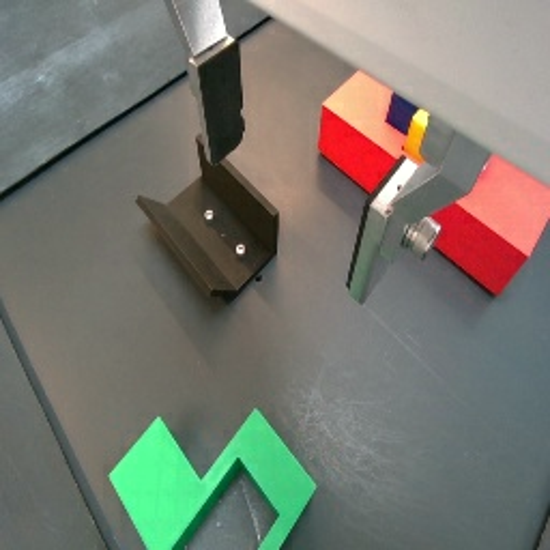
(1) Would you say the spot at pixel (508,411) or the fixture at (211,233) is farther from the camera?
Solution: The fixture at (211,233) is further.
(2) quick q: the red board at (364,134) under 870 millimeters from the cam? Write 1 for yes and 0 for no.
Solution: 1
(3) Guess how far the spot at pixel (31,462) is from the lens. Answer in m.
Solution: Close to 0.249 meters.
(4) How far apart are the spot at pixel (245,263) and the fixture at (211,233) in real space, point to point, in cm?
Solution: They're about 4.8 centimeters apart.
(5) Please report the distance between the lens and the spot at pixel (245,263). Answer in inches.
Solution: The camera is 13.5 inches from the spot at pixel (245,263).
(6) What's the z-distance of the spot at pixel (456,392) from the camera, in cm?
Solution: Roughly 29.2 centimeters.
